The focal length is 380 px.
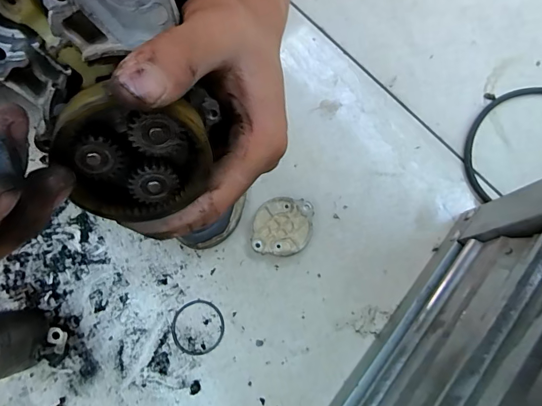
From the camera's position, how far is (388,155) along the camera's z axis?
18.54 inches

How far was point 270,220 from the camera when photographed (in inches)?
16.85

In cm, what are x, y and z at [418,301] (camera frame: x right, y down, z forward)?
(15.1, 10.1, 38.7)

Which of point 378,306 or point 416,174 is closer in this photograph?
point 378,306

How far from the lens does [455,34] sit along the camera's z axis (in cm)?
52.5

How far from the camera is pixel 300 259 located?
43.6 centimetres

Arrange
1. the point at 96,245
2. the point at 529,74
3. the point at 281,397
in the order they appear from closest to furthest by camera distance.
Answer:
the point at 281,397
the point at 96,245
the point at 529,74

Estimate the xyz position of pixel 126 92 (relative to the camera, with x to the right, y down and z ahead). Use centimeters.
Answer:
(-4.5, -3.5, 11.8)

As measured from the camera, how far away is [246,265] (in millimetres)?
433

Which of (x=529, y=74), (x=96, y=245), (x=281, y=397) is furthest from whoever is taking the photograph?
(x=529, y=74)

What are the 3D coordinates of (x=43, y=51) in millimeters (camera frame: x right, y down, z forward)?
(-92, -61, 153)

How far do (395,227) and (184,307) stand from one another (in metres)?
0.261

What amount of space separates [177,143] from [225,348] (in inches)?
12.50

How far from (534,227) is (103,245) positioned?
428 millimetres

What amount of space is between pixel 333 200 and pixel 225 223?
0.135 m

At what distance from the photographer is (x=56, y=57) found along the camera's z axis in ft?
0.509

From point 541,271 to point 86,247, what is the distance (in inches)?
17.09

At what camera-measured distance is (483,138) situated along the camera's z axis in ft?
1.564

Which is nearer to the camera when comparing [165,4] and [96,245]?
[165,4]

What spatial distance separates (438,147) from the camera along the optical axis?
477mm

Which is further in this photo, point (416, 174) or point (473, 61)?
point (473, 61)

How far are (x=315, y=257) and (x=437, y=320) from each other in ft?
0.479

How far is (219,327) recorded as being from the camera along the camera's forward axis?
1.362ft
